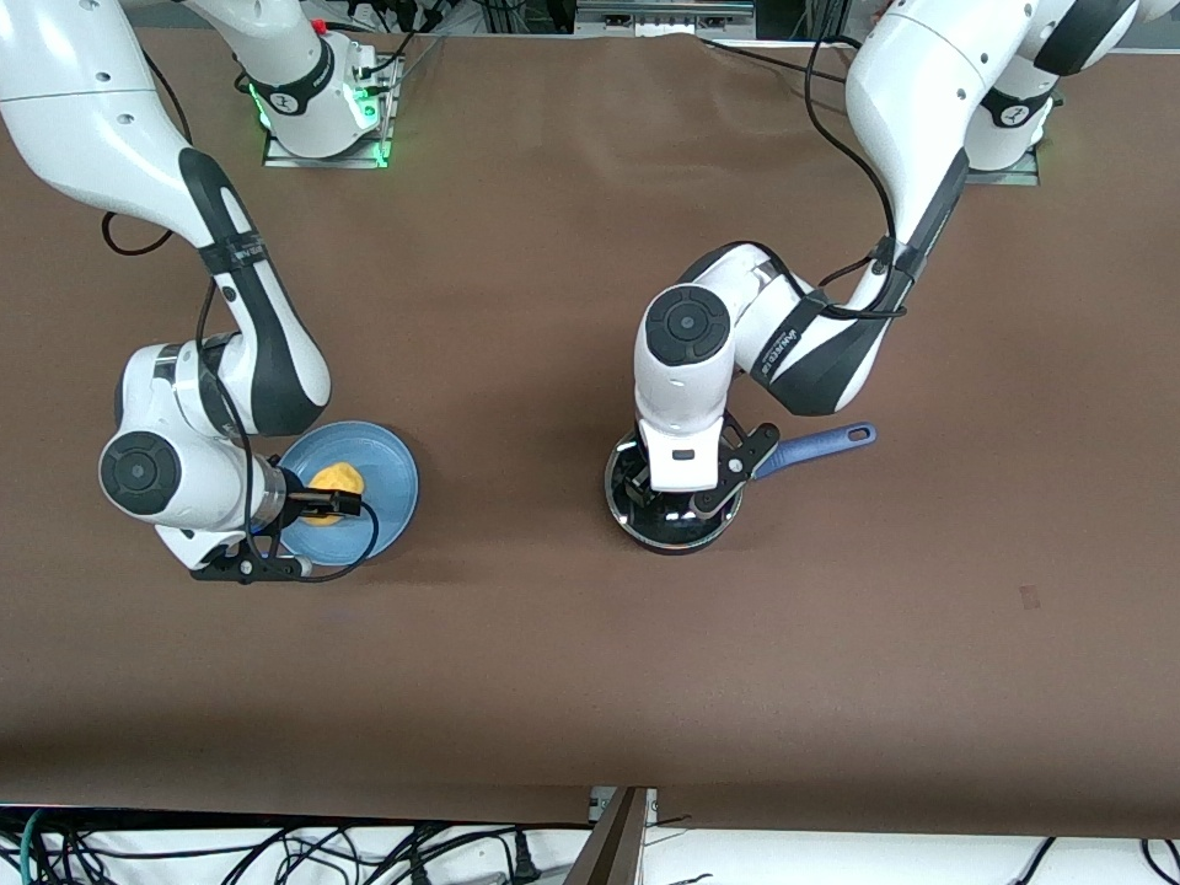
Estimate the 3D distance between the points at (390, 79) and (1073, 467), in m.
1.198
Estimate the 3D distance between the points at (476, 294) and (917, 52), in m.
0.732
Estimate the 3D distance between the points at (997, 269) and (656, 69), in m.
0.624
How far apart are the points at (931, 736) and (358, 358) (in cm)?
91.8
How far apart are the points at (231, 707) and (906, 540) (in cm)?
88.8
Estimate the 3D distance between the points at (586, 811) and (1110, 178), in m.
1.205
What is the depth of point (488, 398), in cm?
113.1
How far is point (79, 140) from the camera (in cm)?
62.3
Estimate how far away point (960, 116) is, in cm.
64.2
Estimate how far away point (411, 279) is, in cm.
119.1
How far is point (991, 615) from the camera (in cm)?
103.4
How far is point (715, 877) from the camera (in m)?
0.943
